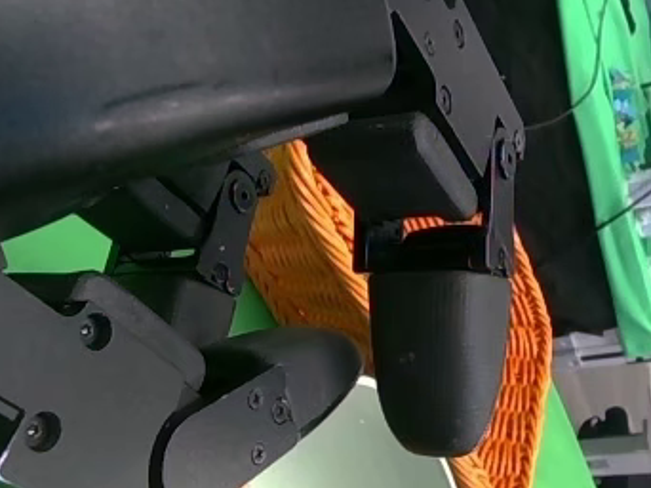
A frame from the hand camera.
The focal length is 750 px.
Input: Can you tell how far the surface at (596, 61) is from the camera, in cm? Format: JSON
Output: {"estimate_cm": 91.2}
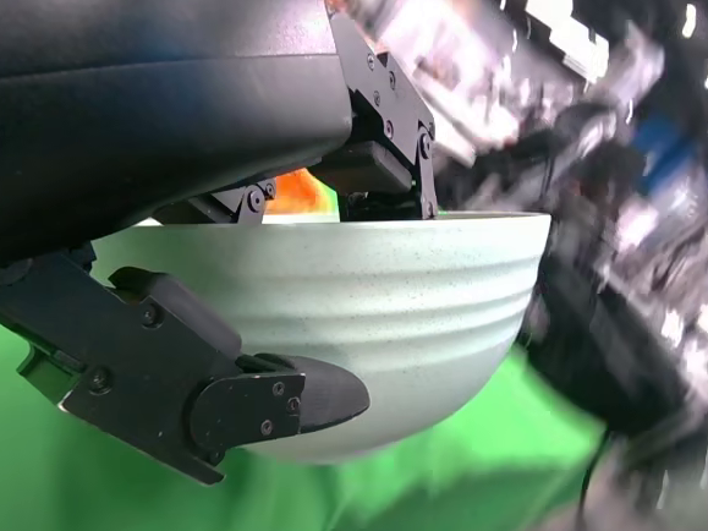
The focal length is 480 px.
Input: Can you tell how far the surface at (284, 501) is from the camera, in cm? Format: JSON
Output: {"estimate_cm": 29.8}
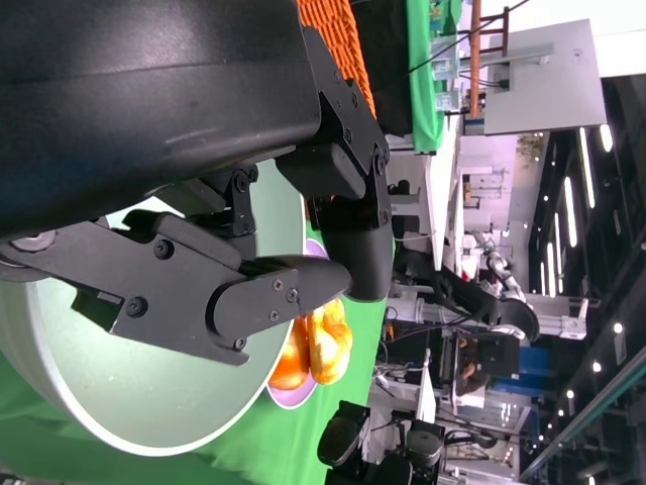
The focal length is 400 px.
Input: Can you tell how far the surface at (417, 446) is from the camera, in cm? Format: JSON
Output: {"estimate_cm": 28.4}
